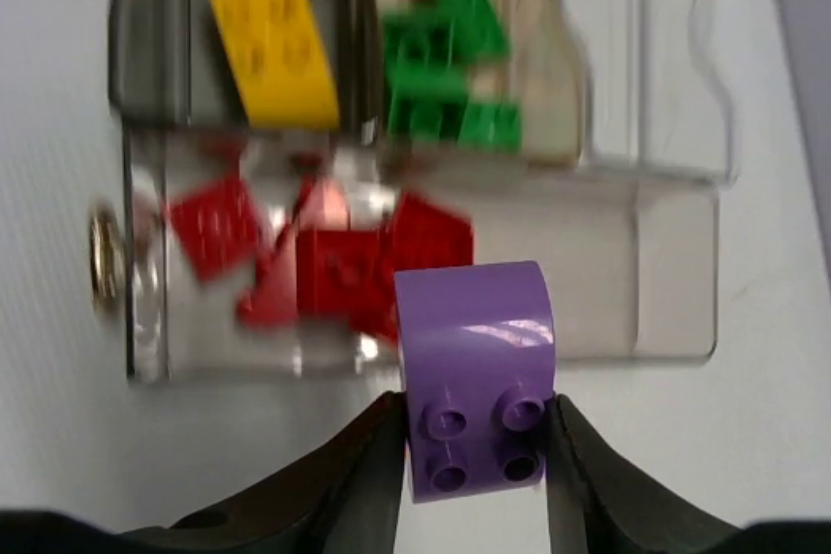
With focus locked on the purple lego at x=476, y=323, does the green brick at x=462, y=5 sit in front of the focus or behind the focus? behind the focus
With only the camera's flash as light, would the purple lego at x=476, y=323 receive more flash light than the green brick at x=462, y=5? yes
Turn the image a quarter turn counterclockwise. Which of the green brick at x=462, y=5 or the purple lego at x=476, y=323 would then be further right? the purple lego
